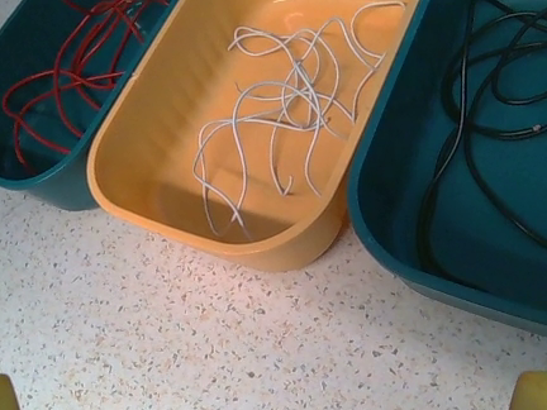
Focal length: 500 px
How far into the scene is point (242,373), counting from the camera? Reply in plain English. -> The distance from the camera to point (242,373) is 280 mm.
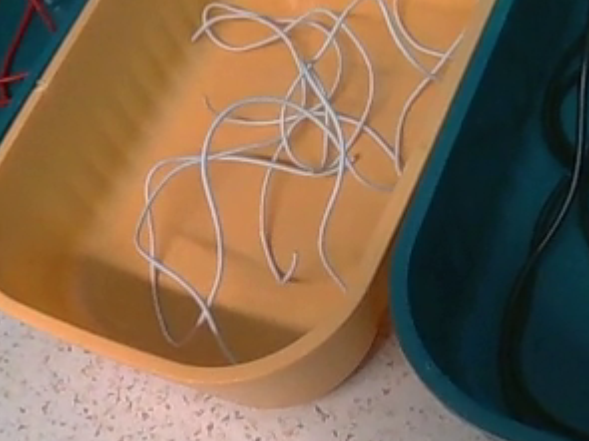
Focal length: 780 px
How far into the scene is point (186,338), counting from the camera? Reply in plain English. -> The distance from the camera to point (186,338) is 309 mm.
